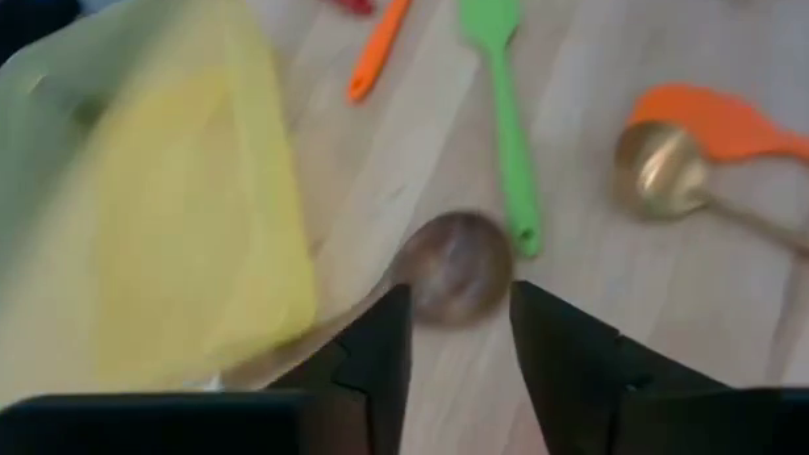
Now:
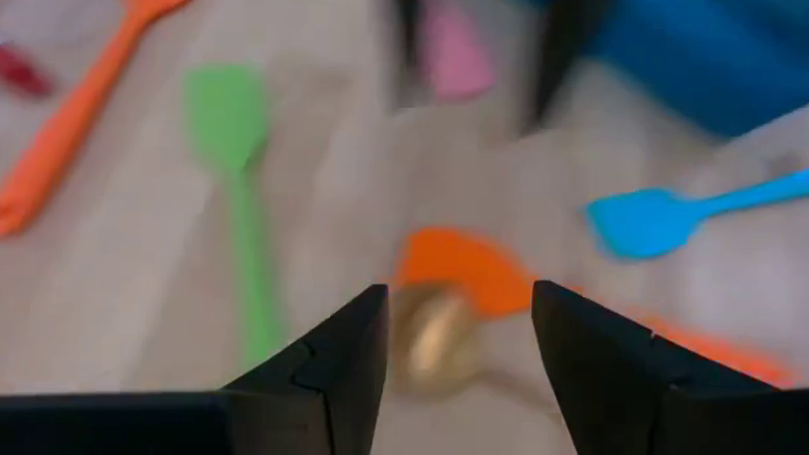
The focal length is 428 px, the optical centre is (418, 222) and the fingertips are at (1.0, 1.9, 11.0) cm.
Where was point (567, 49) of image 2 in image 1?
out of view
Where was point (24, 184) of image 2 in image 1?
[368, 65]
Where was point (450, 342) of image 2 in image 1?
[673, 171]
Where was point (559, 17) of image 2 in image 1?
out of view
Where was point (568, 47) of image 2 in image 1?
out of view
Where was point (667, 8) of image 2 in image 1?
out of view
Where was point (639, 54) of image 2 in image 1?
out of view
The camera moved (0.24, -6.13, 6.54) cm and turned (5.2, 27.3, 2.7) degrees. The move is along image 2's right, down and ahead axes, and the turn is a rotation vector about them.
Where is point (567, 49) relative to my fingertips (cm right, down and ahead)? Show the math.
Match in image 1: out of view, so can't triangulate
Estimated depth ≈ 12.3 cm
Right of the camera = (x - centre x) * depth / focal length = (567 - 418) * 12.3 / 428 = 4.3 cm
Down from the camera = (y - centre y) * depth / focal length = (49 - 222) * 12.3 / 428 = -5.0 cm
Offset = (right, down, depth) - fingertips = (4.3, -5.0, 12.3) - (1.0, 1.9, 11.0) = (3.3, -6.9, 1.3) cm
Between the fingers? no
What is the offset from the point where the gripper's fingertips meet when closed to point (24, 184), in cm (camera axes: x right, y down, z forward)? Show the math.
Match in image 1: (368, 65)
Lens distortion: small
Without the rotation = (368, 65) rotated by (-5.2, -27.3, -2.7) degrees = (127, 90)
Shift in x = 127 - 24 = 103 px
Pixels from centre = 127 - 418 = -291 px
Depth = (focal length * move right - pixels from centre * move ahead) / shift = (428 * 0.24 - (-291) * 6.54) / 103 = (102.72 - (-1903.14)) / 103 = 2005.86 / 103 = 19.5 cm
Right of the camera ≈ -18.2 cm
Down from the camera ≈ -1.7 cm
Offset = (right, down, depth) - fingertips = (-18.2, -1.7, 19.5) - (1.0, 1.9, 11.0) = (-19.2, -3.6, 8.5) cm
Between the fingers? no
